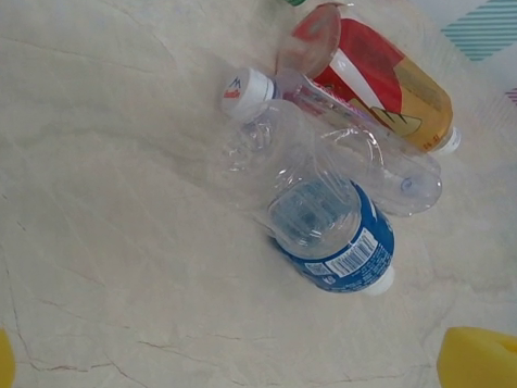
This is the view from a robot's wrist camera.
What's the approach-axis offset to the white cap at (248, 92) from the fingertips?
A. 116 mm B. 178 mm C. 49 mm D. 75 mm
B
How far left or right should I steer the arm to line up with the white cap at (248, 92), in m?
0.015 m to the right
